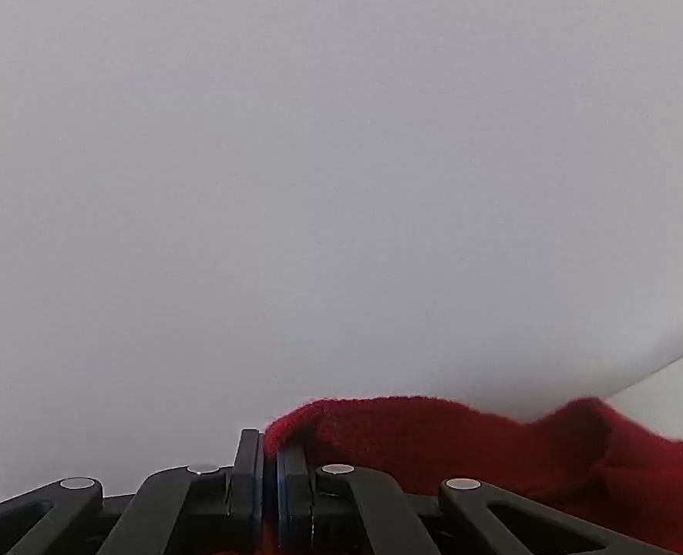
What depth does the camera see point (607, 270) at in mm? No need to be exact.
Answer:
244
What depth does the camera see point (159, 148) at in mm? No need to be exact.
Answer:
221
What depth does the camera see point (659, 428) at in mm? No need to be exact.
Answer:
254
What depth does the camera see point (269, 246) at in mm? No need to be exact.
Answer:
246
What depth does the camera see point (593, 365) at in mm? No need to be exact.
Answer:
277
